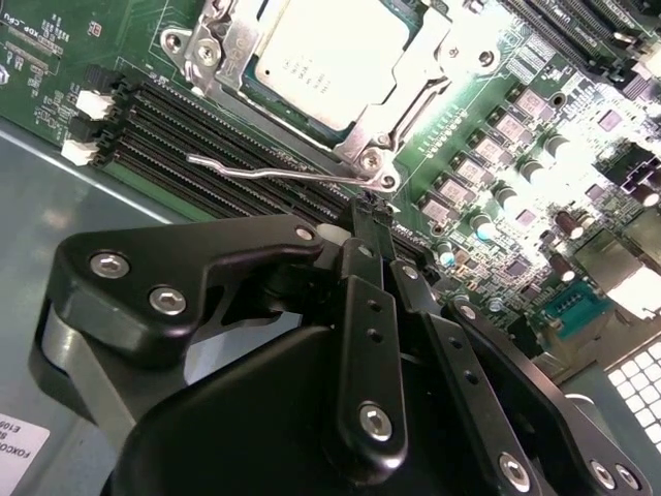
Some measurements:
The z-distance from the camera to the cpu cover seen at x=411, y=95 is 5.7 in.
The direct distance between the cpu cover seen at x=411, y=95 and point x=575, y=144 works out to 2.7 in.
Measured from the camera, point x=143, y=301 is 2.7 in away.
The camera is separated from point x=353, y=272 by 4.2 in.
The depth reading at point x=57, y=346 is 2.8 in.
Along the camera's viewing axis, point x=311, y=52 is 5.3 in out.
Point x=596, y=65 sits 5.4 in from the camera.
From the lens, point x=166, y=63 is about 5.8 in away.
